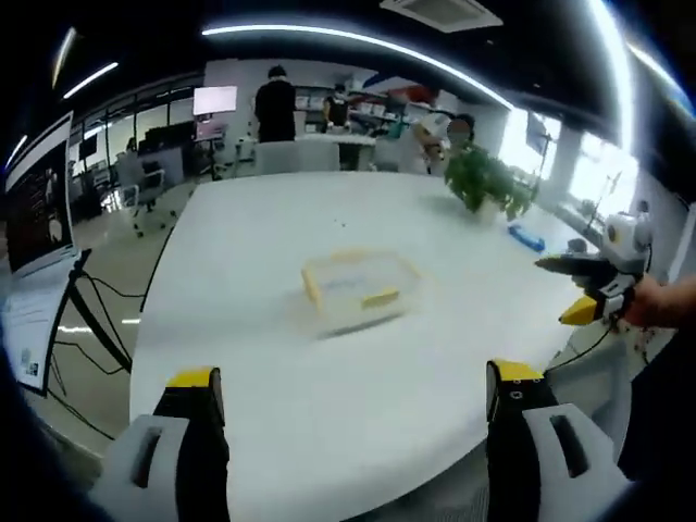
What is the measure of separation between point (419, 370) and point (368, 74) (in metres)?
5.88

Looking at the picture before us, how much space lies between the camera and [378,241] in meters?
0.59

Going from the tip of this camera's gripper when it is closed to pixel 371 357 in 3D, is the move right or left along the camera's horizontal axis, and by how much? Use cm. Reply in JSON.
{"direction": "right", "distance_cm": 2.6}

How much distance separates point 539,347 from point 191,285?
0.72 metres

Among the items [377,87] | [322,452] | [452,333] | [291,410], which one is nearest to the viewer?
[322,452]

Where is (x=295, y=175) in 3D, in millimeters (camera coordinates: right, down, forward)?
(-288, -410, 1026)

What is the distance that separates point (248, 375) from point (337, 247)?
1.168ft

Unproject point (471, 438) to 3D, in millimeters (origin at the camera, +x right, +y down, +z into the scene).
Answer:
(155, 236, 209)

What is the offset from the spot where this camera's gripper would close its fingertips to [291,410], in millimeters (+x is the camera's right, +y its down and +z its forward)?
(-75, 133, 108)

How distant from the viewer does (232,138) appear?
3.59 meters

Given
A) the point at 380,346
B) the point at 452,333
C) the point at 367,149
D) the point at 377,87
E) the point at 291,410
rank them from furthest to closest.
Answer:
the point at 377,87 > the point at 367,149 > the point at 452,333 > the point at 380,346 > the point at 291,410

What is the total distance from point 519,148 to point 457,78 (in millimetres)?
2151

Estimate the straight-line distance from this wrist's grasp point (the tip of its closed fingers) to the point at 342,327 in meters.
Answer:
0.24

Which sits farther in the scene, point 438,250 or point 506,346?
point 438,250

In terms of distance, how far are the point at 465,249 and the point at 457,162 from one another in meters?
0.39

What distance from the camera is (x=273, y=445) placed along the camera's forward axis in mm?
190

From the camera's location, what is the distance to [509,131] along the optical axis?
3944 mm

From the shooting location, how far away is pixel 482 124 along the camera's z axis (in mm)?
4511

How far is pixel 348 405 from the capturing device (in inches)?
9.85

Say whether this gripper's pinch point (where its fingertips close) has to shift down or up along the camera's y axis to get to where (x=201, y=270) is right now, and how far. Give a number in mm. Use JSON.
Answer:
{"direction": "up", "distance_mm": 31}

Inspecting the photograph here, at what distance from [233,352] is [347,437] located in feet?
0.64

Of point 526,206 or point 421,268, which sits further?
point 526,206

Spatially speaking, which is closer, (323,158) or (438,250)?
(438,250)

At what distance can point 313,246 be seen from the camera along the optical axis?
535mm

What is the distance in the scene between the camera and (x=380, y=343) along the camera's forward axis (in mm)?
337

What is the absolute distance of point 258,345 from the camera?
30.2 cm

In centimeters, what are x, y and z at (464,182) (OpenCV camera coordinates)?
(41.8, -30.2, 77.3)
